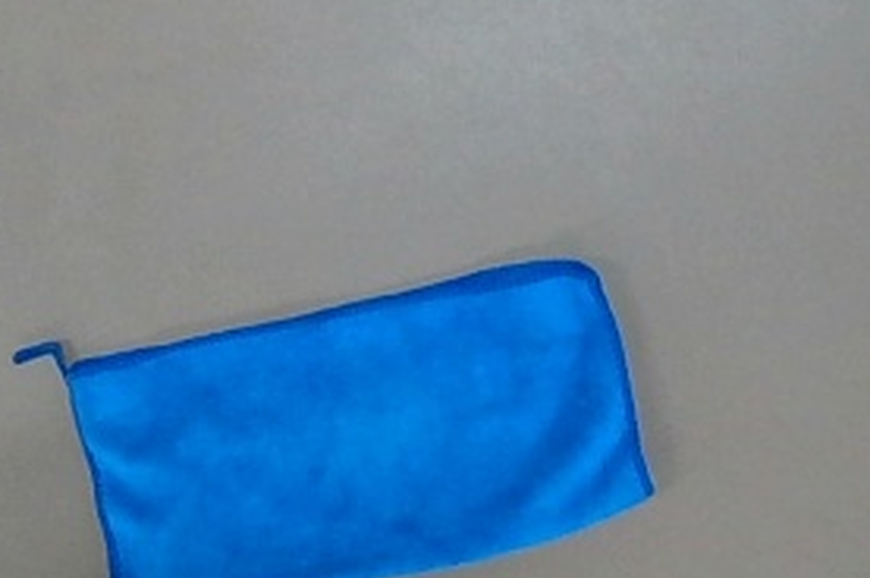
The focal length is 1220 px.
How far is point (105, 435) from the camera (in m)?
0.649
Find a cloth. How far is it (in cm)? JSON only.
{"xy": [441, 425], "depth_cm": 65.2}
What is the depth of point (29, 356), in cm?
64.6
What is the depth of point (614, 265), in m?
0.647
